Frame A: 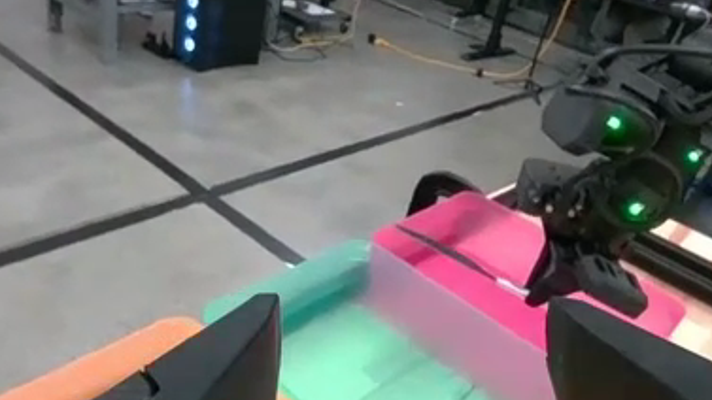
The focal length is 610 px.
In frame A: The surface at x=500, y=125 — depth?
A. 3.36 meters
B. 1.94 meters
A. 3.36 meters
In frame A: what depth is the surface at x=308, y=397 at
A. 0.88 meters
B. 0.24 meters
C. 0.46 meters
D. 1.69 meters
C. 0.46 meters
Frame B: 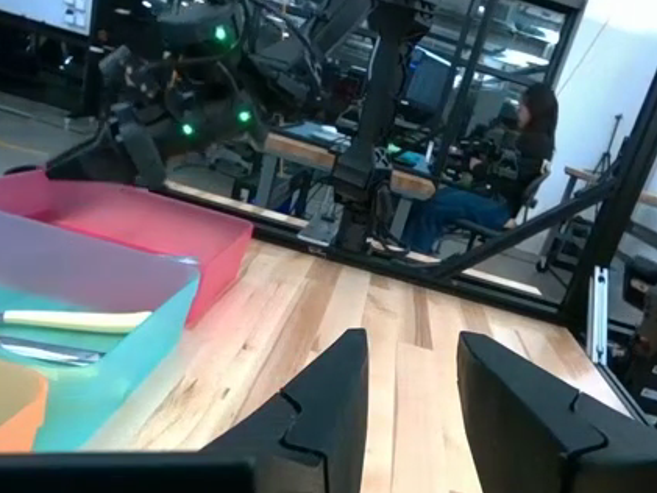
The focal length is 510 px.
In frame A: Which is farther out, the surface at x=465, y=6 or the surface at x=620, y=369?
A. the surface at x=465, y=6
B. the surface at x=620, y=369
A. the surface at x=465, y=6
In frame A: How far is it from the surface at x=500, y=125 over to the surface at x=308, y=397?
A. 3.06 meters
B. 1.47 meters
A. 3.06 meters
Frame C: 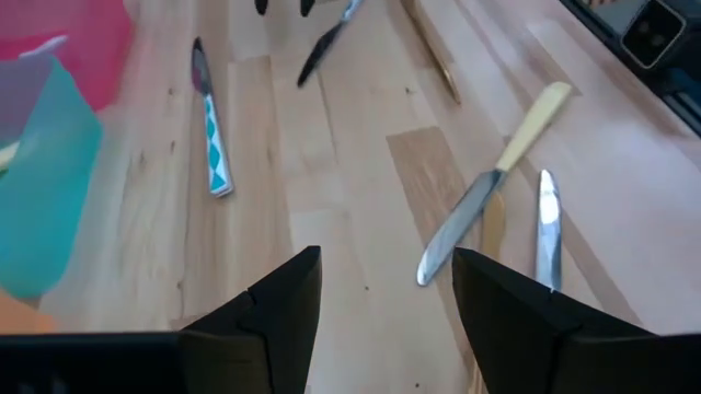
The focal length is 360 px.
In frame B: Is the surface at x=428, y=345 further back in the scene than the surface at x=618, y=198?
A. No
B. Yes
A. No
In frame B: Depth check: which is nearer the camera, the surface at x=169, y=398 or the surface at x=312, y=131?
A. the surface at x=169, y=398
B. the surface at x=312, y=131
A. the surface at x=169, y=398
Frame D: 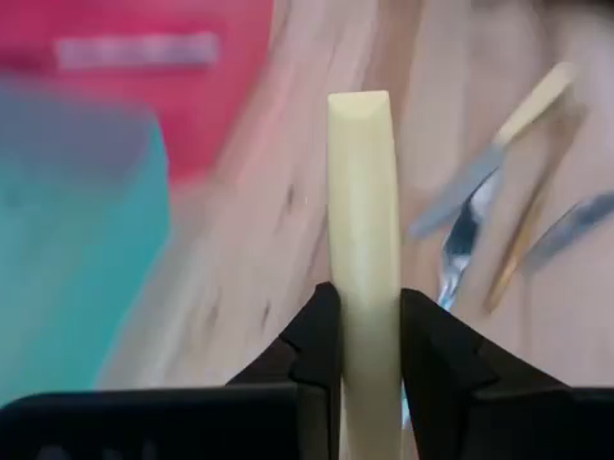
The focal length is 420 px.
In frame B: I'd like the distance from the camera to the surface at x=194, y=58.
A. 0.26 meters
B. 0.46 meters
B. 0.46 meters
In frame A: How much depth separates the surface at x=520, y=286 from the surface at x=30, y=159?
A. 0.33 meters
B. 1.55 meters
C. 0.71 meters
B. 1.55 meters
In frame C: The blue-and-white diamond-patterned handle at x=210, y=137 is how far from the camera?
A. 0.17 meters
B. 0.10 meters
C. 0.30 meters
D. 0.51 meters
C. 0.30 meters
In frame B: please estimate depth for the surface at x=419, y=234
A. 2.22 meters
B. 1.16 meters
A. 2.22 meters
